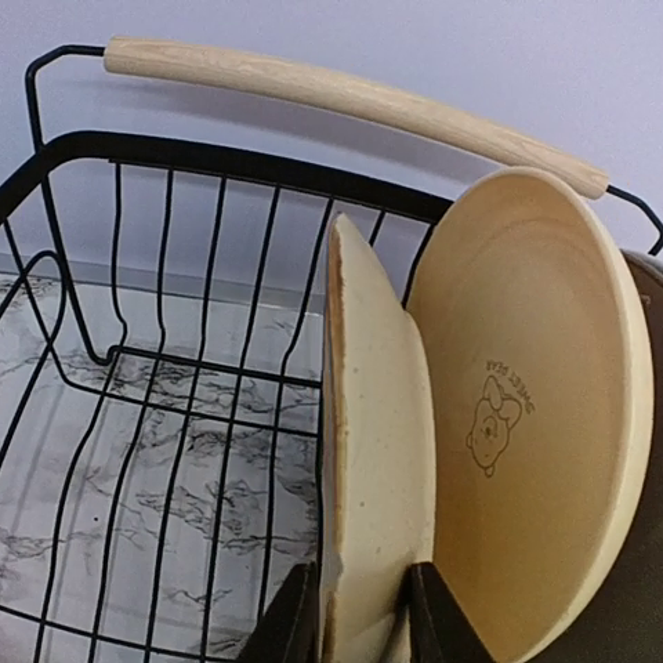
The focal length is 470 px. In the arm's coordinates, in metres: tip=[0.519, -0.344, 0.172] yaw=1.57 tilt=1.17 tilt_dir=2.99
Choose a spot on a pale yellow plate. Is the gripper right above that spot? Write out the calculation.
Pale yellow plate: at (549, 525)
Where the gripper would land: (364, 583)
Offset right in the image ≈ 0.050 m
Offset up in the image ≈ 0.014 m
Image right, in the arm's axes = (cos(yaw), sin(yaw)) = (cos(1.57), sin(1.57)) = (0.001, 1.000)
Image up, in the arm's axes = (-sin(yaw), cos(yaw)) = (-1.000, 0.001)
Move = offset right · image right + offset up · image up = 0.050 · (0.001, 1.000) + 0.014 · (-1.000, 0.001) = (-0.014, 0.050) m
Goal = tip + move = (0.519, -0.344) + (-0.014, 0.050) = (0.505, -0.294) m
Length of the move = √((-0.014)² + 0.050²) = 0.052 m
Lined up (within 0.02 m)? 0.052 ≥ 0.02, so no
